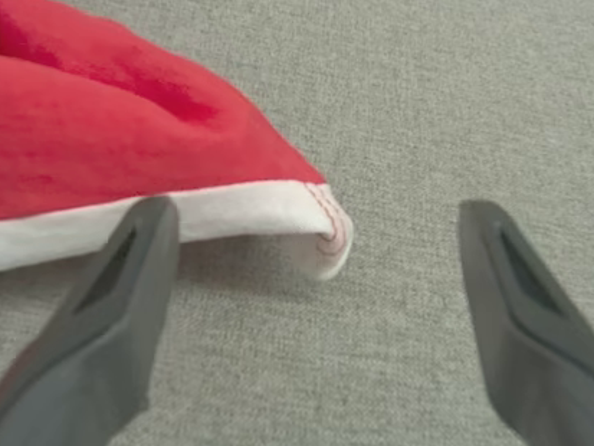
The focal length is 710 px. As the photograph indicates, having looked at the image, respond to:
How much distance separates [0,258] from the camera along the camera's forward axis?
0.140 metres

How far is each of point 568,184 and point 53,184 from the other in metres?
0.153

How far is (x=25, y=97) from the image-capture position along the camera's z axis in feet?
0.440

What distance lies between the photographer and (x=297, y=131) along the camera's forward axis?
0.205 meters

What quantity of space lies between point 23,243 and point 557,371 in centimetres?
10.2

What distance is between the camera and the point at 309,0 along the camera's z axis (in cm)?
25.2

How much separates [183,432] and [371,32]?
0.517 feet

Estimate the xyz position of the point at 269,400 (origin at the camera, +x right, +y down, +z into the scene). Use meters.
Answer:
(-0.006, 0.037, 0.153)

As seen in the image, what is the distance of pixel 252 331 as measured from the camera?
6.35 inches

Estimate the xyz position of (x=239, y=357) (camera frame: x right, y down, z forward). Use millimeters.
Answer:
(-12, 29, 157)

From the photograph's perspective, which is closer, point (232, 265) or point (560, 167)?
point (232, 265)

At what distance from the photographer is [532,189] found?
8.37 inches

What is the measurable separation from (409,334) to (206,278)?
4.9cm

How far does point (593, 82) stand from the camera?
0.855ft

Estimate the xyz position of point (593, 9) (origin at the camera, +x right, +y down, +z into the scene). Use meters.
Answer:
(0.129, -0.093, 0.303)

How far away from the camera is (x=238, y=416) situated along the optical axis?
0.489 feet

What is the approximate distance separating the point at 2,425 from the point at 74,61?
0.347 feet

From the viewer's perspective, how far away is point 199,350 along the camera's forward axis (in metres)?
0.156

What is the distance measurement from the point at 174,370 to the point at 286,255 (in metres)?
0.040
